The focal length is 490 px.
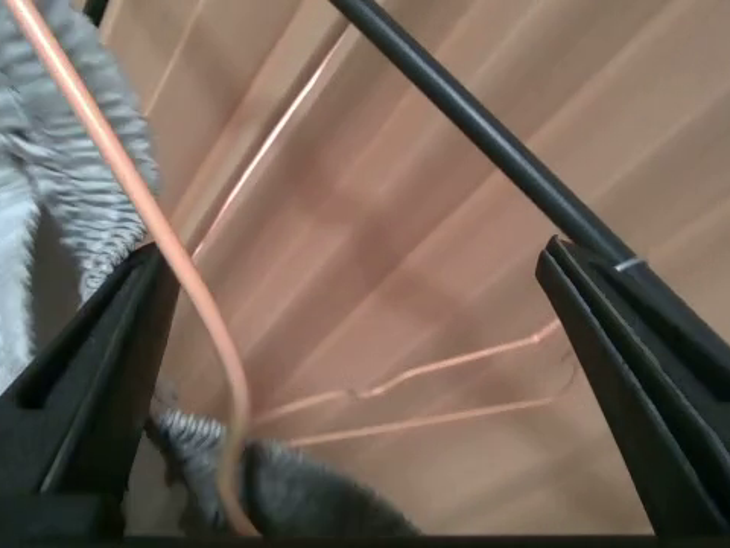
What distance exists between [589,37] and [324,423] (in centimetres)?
67.4

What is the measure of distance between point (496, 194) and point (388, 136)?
0.145 meters

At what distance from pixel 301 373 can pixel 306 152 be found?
0.373m

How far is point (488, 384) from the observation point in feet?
2.240

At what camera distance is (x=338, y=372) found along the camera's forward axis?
0.790 m

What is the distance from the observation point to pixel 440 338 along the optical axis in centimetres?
68.5

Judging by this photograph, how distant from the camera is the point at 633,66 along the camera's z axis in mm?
468

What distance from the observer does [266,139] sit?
672mm

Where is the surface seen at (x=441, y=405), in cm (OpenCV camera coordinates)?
(11.1, 19.3, 73.2)

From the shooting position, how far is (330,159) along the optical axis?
0.645 m

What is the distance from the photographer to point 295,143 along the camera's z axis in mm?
657

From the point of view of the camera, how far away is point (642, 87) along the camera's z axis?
472mm

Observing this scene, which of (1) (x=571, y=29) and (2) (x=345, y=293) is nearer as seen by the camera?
(1) (x=571, y=29)

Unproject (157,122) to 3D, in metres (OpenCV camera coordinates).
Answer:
(-0.317, -0.231, 0.729)

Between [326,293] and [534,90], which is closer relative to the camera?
[534,90]

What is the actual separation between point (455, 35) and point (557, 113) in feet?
0.436

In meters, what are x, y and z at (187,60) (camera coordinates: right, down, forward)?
(-0.247, -0.297, 0.666)

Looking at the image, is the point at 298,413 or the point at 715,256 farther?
the point at 298,413

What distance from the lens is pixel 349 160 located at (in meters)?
0.634

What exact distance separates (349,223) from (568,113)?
0.293m

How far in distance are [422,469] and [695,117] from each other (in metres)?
0.602
